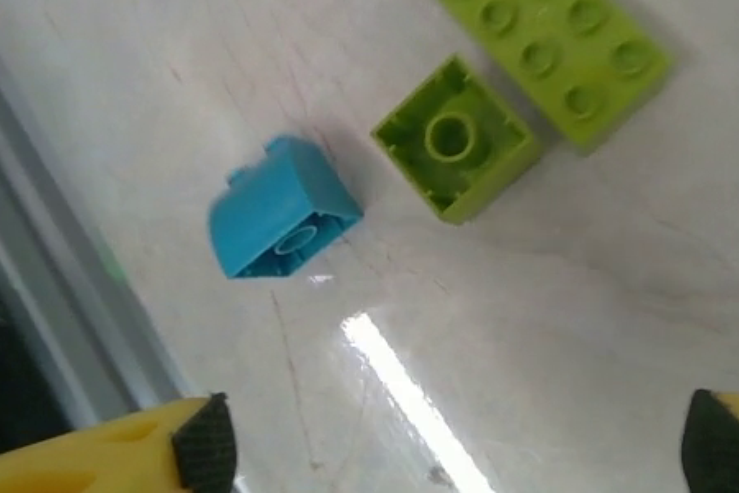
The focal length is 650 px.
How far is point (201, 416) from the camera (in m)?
0.083
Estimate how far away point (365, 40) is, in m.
0.202
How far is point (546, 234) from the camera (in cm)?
18.0
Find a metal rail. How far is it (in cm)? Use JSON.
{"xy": [43, 283], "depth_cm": 22.7}
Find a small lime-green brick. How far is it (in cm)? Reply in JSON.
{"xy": [455, 137], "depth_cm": 17.4}
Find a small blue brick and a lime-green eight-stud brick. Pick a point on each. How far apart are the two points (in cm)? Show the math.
Small blue brick: at (281, 211), depth ≈ 17.0 cm
Lime-green eight-stud brick: at (552, 50), depth ≈ 16.2 cm
Gap across the image ≈ 8.1 cm
Depth gap = 17.0 - 16.2 = 0.8 cm
Distance = sqrt(gap across the image^2 + depth gap^2) = sqrt(8.1^2 + 0.8^2) = 8.1 cm
